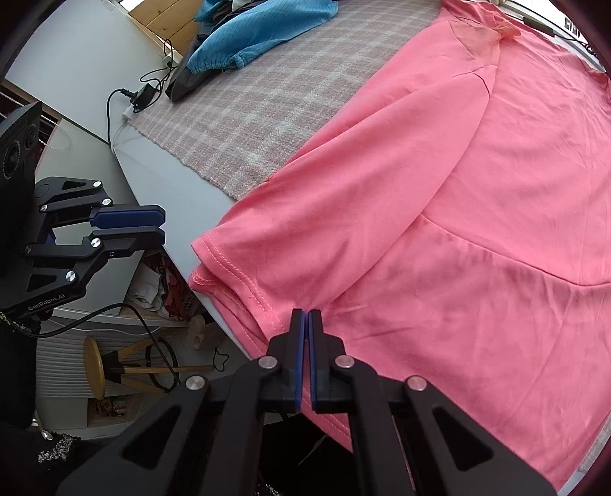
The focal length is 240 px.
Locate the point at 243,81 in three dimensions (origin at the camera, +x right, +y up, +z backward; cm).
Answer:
(-8.0, 22.8, -24.1)

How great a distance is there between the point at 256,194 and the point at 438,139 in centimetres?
12.7

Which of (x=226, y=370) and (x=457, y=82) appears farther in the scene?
(x=226, y=370)

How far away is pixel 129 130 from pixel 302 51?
1.559 feet

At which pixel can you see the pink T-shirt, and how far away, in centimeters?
(438,190), 12.4 centimeters

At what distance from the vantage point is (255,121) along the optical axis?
20.2cm

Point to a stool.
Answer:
(95, 366)

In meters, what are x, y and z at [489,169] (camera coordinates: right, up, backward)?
(0.121, 0.055, -0.111)

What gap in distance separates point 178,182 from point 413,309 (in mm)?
250

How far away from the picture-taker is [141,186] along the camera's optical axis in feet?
0.871

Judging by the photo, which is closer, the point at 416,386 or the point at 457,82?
the point at 416,386

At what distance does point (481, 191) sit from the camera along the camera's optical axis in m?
0.111

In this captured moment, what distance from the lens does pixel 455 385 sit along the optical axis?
92mm

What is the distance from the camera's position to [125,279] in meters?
0.755

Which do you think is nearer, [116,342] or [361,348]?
[361,348]

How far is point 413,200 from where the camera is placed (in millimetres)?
124

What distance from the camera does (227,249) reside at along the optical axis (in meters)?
0.136

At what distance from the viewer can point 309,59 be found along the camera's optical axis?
205mm

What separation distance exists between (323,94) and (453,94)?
0.114m
